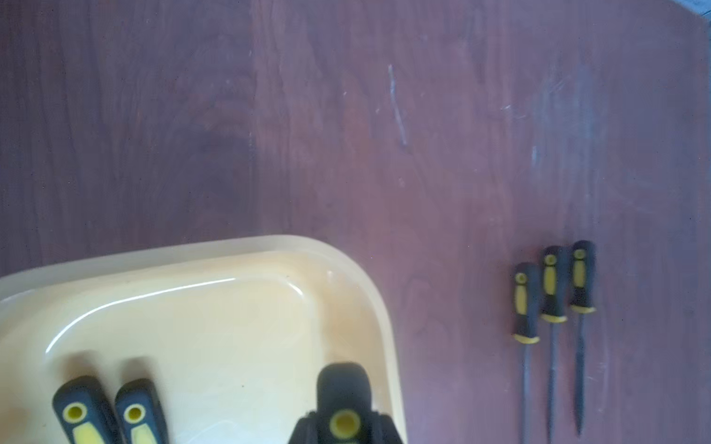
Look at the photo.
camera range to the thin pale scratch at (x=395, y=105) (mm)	229
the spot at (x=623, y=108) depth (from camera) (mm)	350
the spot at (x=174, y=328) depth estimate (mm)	158
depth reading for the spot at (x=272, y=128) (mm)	191
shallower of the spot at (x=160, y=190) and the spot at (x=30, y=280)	spot at (x=30, y=280)
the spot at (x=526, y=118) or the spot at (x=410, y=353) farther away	spot at (x=526, y=118)
